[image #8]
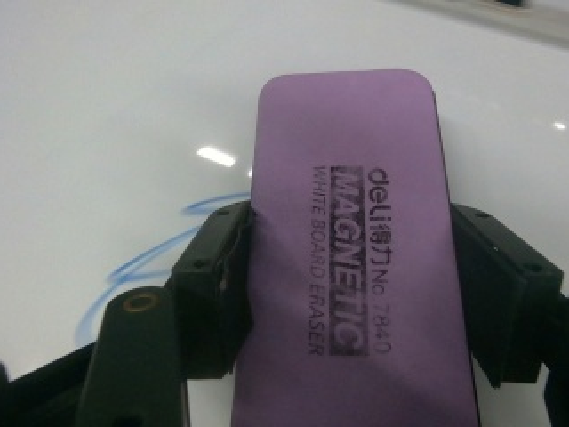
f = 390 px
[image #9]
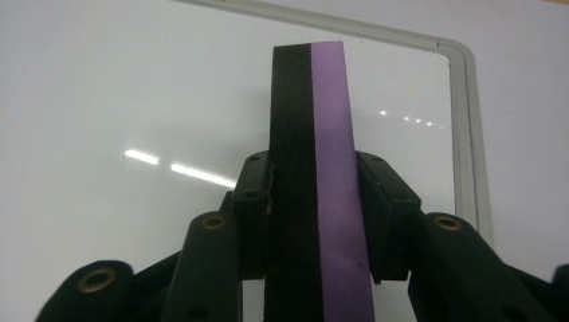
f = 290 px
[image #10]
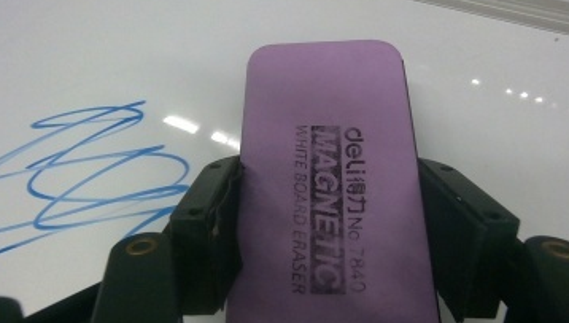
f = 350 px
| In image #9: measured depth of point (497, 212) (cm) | 16.0 |
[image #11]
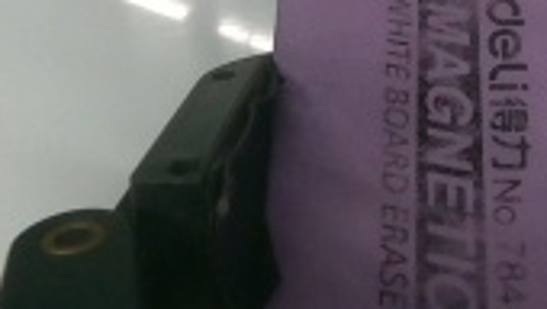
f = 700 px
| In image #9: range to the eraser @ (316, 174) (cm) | 9.2 |
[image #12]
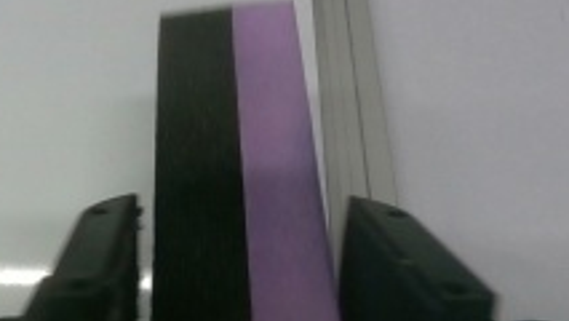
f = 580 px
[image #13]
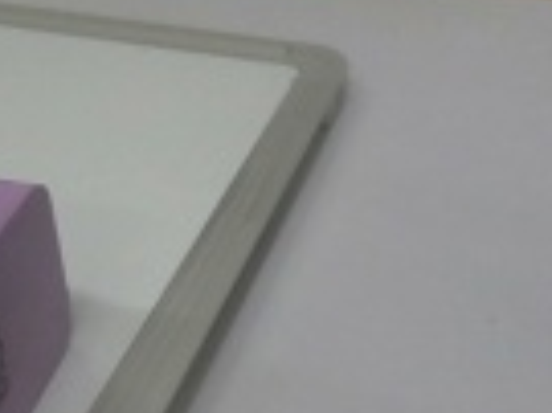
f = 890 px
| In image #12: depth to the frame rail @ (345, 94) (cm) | 18.1 |
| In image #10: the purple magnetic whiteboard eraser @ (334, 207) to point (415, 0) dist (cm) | 12.3 |
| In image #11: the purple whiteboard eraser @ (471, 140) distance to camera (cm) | 8.1 |
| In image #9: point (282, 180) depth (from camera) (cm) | 9.2 |
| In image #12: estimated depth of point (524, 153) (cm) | 17.8 |
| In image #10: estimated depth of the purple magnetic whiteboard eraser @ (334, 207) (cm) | 8.3 |
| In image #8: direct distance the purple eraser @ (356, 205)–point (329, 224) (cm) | 0.7 |
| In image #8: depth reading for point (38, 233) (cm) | 13.9 |
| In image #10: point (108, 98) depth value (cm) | 14.8 |
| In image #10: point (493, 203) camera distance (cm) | 6.9 |
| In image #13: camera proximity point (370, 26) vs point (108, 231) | point (108, 231) |
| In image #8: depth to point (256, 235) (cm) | 8.7 |
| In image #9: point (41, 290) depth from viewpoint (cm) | 12.9 |
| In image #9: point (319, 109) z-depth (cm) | 10.7 |
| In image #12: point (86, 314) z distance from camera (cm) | 6.8 |
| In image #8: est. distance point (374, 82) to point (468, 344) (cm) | 6.4 |
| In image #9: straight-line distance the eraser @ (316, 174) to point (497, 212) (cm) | 12.9 |
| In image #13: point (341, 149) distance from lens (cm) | 30.7 |
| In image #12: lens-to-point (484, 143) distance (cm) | 17.9 |
